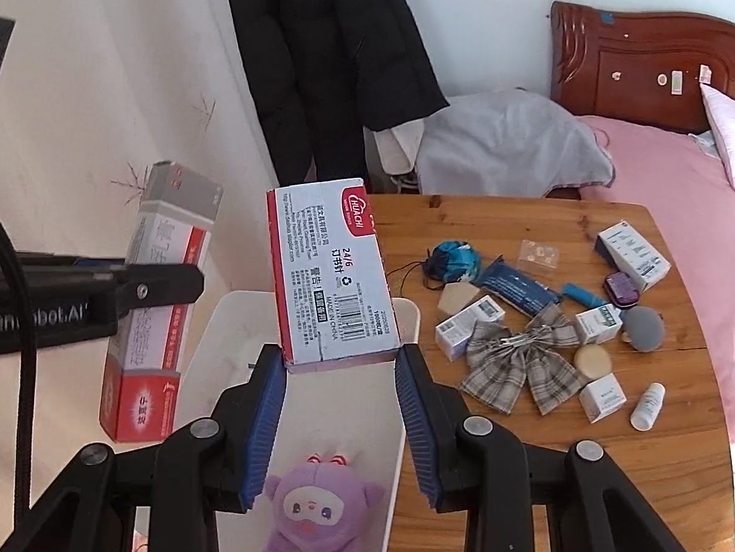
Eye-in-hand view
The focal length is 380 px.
- larger camera distance the purple plush toy @ column 321, row 504 or the red-and-white box @ column 331, row 287: purple plush toy
